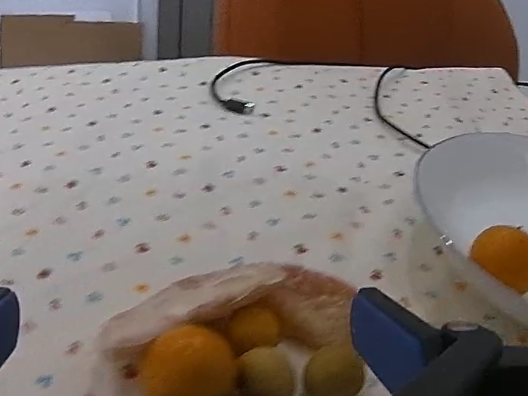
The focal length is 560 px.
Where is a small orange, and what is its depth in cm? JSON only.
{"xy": [187, 371], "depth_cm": 19.8}
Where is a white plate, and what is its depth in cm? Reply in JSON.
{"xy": [473, 179], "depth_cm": 34.1}
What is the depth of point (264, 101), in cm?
48.3
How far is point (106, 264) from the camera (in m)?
0.295
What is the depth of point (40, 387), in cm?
22.1
